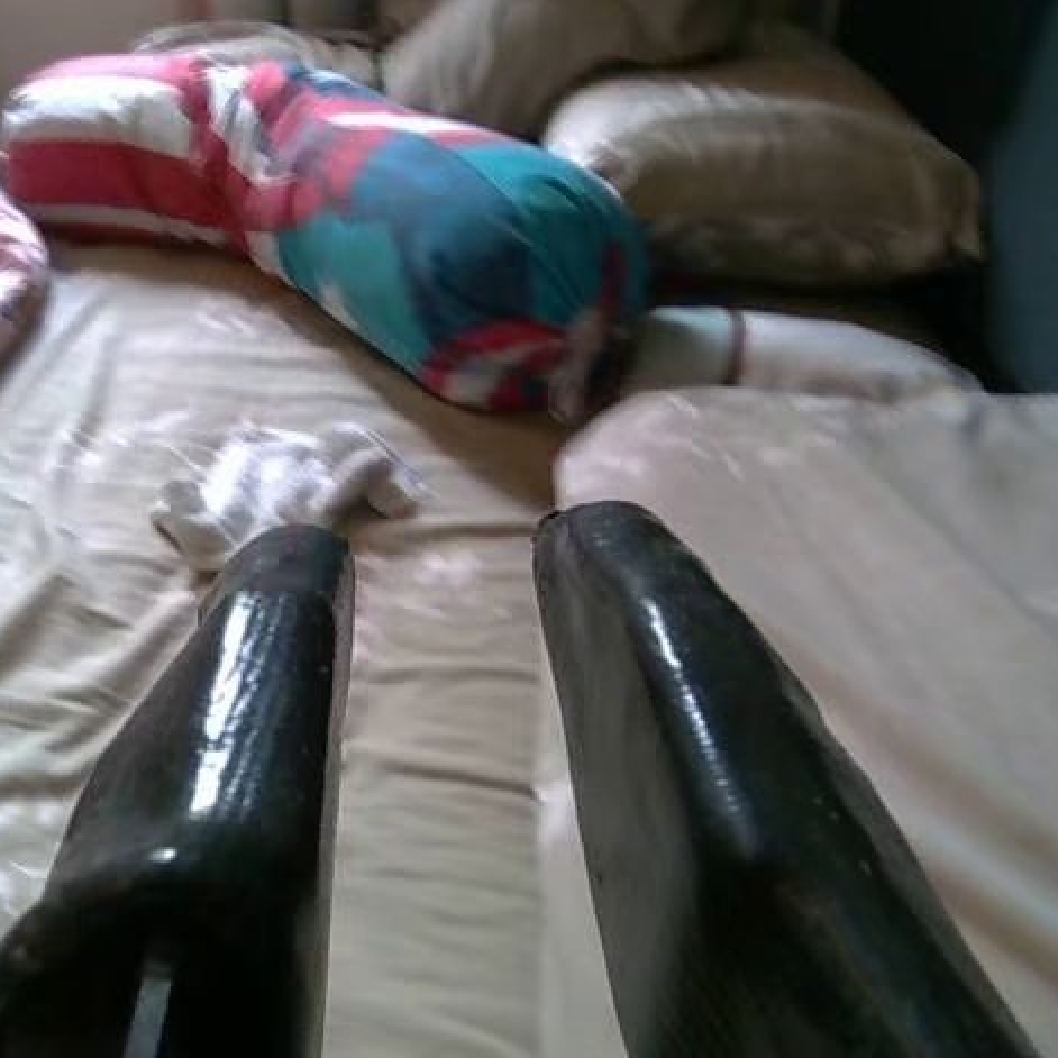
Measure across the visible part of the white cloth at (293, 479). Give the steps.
Real span ~ 19.0 cm
Endpoints: (154, 520), (394, 451)
Span in the image = sqrt((394 - 154)**2 + (520 - 451)**2) = 250 px
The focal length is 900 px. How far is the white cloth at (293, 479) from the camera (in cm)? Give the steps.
Depth = focal length * real span / span in the image = 900 * 19.0 / 250 = 68.4 cm
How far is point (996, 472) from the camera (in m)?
0.49
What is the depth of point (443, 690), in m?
0.55
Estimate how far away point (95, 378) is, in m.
0.85
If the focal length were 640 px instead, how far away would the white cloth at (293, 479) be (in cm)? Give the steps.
Depth = focal length * real span / span in the image = 640 * 19.0 / 250 = 48.6 cm
